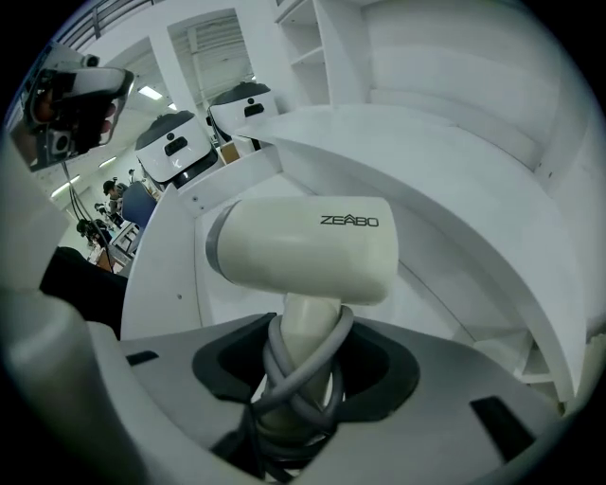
How much distance separates the camera from pixel <204, 218>? (Unit: mm) 323
Which is nearer to us in this shot, pixel <186, 180> or pixel <275, 323>? pixel <275, 323>
Estimate depth: pixel <250, 256>. (Unit: mm) 90
Give me the depth of pixel <320, 224>. (Unit: mm) 83
